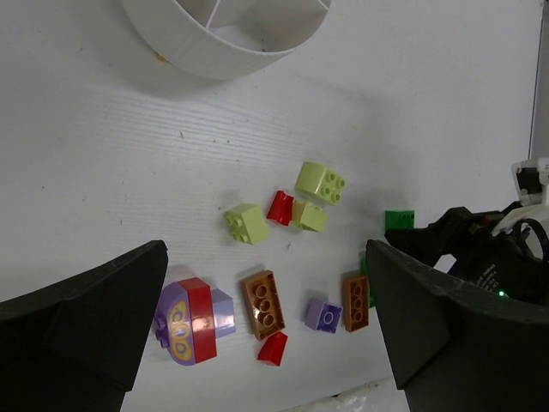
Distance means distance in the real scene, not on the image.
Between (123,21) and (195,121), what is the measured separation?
0.092 meters

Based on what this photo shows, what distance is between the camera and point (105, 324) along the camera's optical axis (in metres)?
0.100

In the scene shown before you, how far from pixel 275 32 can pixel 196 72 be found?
0.080 meters

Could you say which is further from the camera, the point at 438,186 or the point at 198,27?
the point at 438,186

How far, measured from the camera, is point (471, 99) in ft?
1.742

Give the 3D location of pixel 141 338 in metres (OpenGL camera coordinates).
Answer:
(-0.051, -0.048, -0.124)

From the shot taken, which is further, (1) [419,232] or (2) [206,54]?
(1) [419,232]

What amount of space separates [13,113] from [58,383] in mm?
223

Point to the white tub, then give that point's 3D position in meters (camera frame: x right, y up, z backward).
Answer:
[197, 52], at (-0.054, 0.108, -0.227)

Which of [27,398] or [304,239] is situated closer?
[27,398]

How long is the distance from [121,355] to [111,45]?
0.240 m

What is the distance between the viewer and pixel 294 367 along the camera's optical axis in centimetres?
37.1

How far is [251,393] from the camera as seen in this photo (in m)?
0.343

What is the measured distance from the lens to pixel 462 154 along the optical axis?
0.526 meters

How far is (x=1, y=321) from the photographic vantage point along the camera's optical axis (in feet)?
0.212

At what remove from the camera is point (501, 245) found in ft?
0.970

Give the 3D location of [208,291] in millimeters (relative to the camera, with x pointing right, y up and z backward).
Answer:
(-57, -67, -279)

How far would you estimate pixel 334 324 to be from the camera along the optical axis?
0.373 meters
